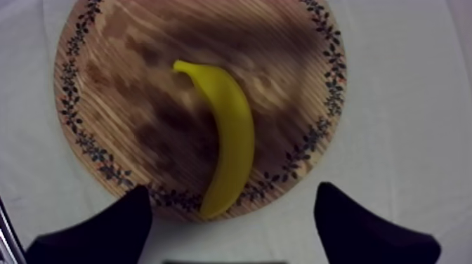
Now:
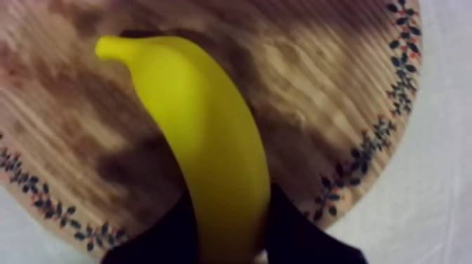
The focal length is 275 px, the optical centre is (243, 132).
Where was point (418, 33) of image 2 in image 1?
[343, 67]
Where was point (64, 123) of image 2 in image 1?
[131, 116]
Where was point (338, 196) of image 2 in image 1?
[297, 166]
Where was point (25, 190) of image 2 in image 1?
[94, 159]
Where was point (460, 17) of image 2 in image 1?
[381, 54]
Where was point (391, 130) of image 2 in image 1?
[328, 125]
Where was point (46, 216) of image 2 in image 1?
[107, 178]
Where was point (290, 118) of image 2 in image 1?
[266, 117]
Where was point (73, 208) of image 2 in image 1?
[129, 171]
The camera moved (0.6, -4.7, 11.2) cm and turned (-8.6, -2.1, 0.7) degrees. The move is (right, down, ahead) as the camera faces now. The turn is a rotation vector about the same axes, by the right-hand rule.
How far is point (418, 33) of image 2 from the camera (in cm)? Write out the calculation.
Match in image 1: (343, 67)
Lens distortion: too large to triangulate
Depth ≈ 13.3 cm
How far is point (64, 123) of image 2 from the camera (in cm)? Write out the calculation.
Match in image 1: (131, 116)
Lens distortion: too large to triangulate
Depth ≈ 13.5 cm
